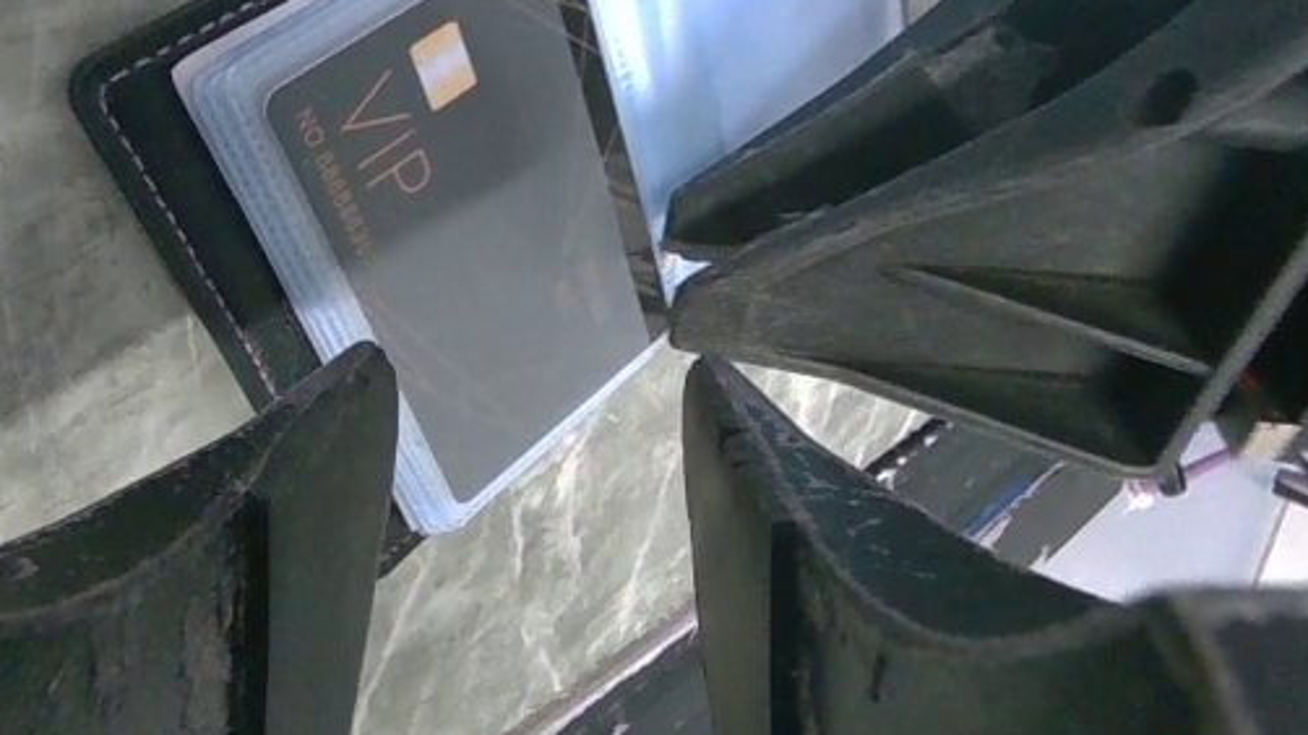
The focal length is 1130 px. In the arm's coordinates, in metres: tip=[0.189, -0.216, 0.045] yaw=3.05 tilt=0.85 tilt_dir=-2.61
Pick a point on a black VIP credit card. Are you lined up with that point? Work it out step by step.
Black VIP credit card: at (449, 134)
Going straight down, the gripper lands at: (404, 282)
Gap right in the image ≈ 0.009 m
Gap up in the image ≈ 0.021 m
Image right, in the arm's axes = (cos(yaw), sin(yaw)) = (cos(3.05), sin(3.05)) = (-0.996, 0.091)
Image up, in the arm's axes = (-sin(yaw), cos(yaw)) = (-0.091, -0.996)
Move = gap right × image right + gap up × image up = 0.009 × (-0.996, 0.091) + 0.021 × (-0.091, -0.996) = (-0.011, -0.020) m
Goal = tip + move = (0.189, -0.216) + (-0.011, -0.020) = (0.178, -0.236) m
Distance to move = √((-0.011)² + (-0.020)²) = 0.023 m
Lined up (within 0.02 m)? 0.023 ≥ 0.02, so no
